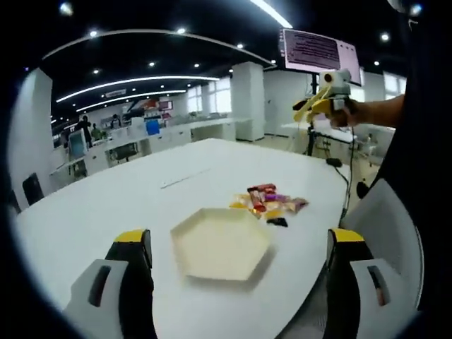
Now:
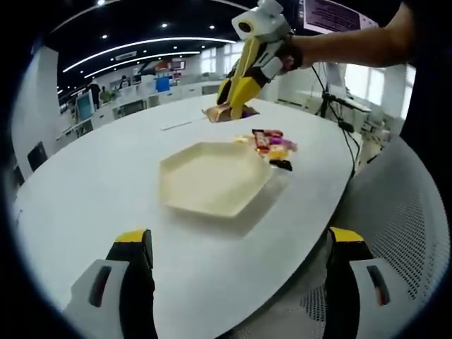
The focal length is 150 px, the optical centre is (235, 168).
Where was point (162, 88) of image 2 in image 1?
[152, 131]
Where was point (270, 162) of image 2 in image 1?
[268, 221]
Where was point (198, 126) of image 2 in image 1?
[195, 182]
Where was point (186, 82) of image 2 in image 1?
[174, 123]
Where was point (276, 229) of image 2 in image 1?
[279, 282]
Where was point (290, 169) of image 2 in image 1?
[286, 225]
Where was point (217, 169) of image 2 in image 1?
[221, 235]
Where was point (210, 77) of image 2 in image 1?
[198, 117]
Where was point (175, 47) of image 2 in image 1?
[162, 86]
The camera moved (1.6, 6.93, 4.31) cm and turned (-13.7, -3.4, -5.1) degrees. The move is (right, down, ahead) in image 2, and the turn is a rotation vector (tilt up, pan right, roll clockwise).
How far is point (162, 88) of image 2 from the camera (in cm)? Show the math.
Match in image 1: (152, 131)
Lens distortion: too large to triangulate
Estimated depth ≈ 203.9 cm
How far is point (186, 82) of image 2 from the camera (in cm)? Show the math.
Match in image 1: (174, 123)
Lens distortion: too large to triangulate
Estimated depth ≈ 344.7 cm
